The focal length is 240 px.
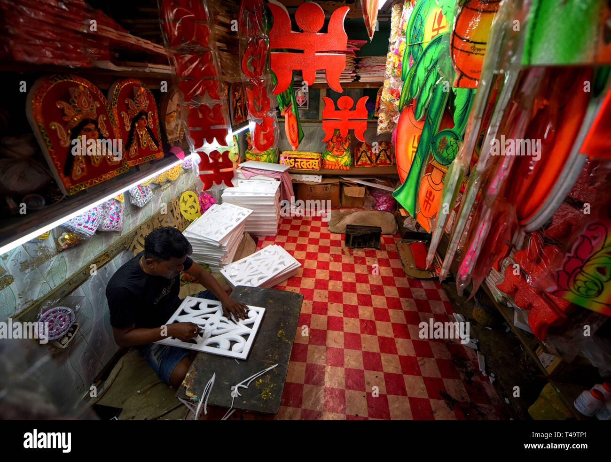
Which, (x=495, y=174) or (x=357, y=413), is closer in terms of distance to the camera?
(x=495, y=174)

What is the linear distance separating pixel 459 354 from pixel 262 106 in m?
3.56

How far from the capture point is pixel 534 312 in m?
1.48

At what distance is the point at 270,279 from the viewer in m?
3.55

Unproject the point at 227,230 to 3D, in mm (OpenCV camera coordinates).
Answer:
(-1186, -4, 3705)

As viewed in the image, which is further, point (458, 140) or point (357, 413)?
point (357, 413)

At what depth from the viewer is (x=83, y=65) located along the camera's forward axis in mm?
1341

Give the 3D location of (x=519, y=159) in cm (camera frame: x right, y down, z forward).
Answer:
(86, -29, 98)

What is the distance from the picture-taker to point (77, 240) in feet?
7.10

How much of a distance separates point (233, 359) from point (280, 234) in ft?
10.5

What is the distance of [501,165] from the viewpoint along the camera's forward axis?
36.3 inches

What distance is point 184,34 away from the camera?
62.8 inches

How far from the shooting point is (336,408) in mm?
2350

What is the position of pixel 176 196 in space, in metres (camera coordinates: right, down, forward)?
(-1.98, -0.54, 3.72)

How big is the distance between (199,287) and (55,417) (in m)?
2.38

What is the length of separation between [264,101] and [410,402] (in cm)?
339

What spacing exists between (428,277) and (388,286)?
0.70 m

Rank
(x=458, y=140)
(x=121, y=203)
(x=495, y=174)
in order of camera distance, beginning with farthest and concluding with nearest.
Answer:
(x=121, y=203) > (x=458, y=140) > (x=495, y=174)

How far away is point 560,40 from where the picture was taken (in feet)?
1.88

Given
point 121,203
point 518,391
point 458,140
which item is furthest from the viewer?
point 121,203

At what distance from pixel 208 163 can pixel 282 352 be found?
1.72 meters

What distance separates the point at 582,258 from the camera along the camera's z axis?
3.36ft

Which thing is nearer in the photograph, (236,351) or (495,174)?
(495,174)
